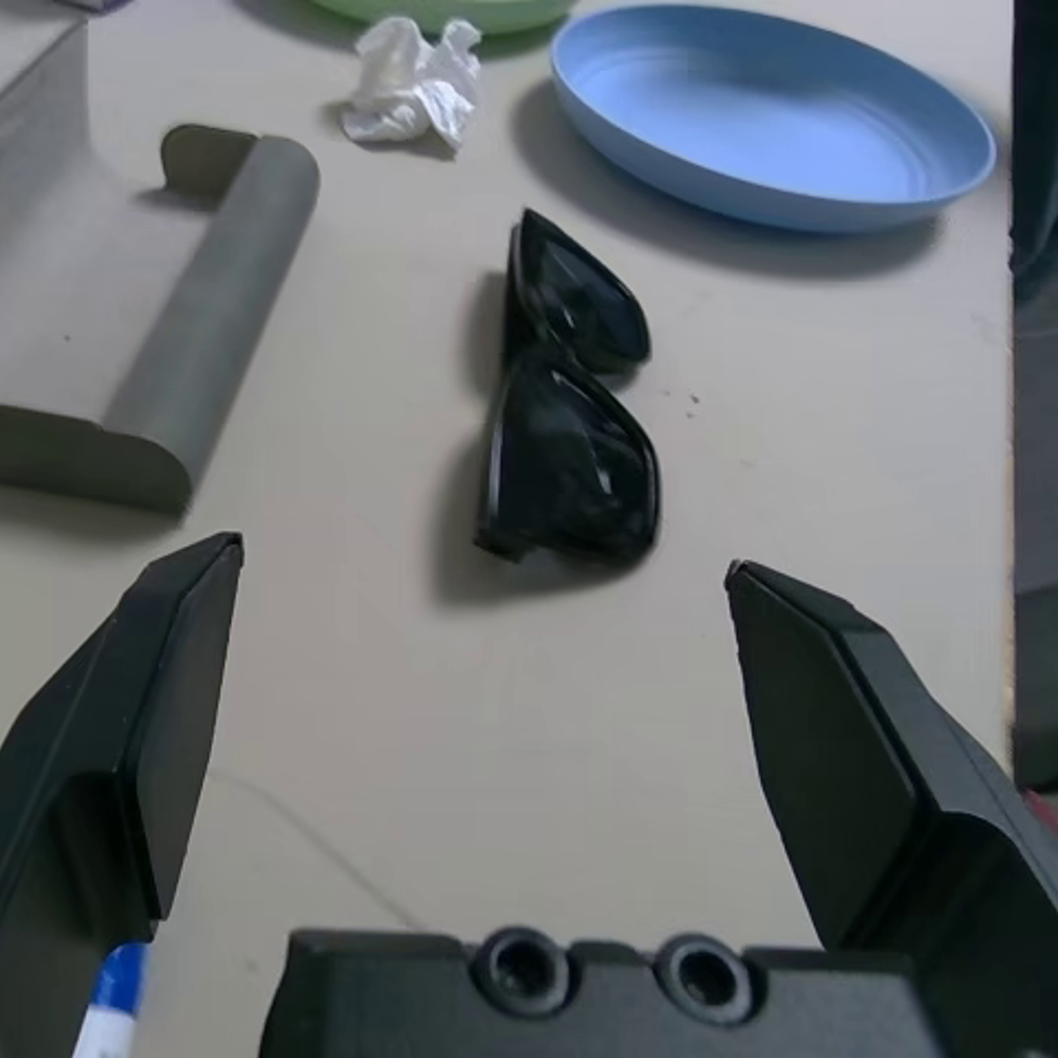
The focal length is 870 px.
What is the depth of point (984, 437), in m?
0.318
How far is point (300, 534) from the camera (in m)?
0.255
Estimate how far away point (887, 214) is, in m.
0.379
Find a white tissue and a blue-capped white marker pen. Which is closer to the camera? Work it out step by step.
White tissue: at (417, 87), depth: about 41.3 cm
Blue-capped white marker pen: at (109, 1026), depth: about 16.7 cm
Comparison: 16.7 < 41.3
Closer to the camera: blue-capped white marker pen
